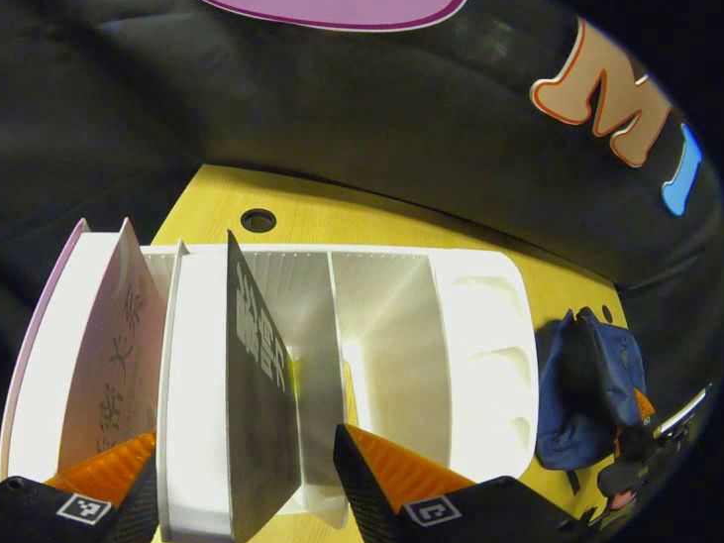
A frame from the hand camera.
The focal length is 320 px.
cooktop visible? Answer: No.
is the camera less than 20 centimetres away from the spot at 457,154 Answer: No.
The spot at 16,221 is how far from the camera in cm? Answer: 22.8 centimetres.
